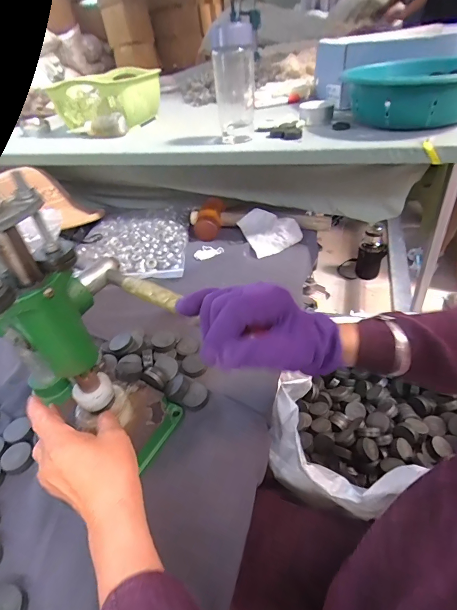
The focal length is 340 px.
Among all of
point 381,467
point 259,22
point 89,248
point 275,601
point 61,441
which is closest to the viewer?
point 61,441

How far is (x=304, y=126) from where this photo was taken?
0.673m

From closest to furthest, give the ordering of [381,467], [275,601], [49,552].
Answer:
1. [49,552]
2. [275,601]
3. [381,467]

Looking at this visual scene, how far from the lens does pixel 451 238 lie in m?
1.221

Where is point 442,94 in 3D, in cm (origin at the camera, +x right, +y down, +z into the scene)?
(31.7, -31.2, 51.1)

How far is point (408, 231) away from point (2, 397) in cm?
175.6

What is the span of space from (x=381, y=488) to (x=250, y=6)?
2.435m

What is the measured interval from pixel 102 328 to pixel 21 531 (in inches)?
10.91

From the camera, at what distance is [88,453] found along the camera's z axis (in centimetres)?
29.1

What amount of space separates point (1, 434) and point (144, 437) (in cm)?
19.4

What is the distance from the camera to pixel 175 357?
0.493 meters

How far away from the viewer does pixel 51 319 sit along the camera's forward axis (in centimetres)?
29.5

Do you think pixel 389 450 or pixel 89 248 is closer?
pixel 389 450

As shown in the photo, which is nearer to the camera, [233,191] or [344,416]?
[344,416]

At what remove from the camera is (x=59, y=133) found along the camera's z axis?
90.7 cm

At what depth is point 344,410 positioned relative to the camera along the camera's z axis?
595mm

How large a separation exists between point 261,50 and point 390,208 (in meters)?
2.020

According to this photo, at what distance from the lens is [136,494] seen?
28.5cm

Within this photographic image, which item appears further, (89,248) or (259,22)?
(259,22)

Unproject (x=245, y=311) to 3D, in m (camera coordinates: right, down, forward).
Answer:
(0.013, 0.005, 0.267)

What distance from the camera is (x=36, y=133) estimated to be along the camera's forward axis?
0.900 metres

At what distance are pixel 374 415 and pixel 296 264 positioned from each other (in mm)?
312

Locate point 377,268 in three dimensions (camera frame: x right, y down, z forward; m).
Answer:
(0.591, -0.145, 1.367)
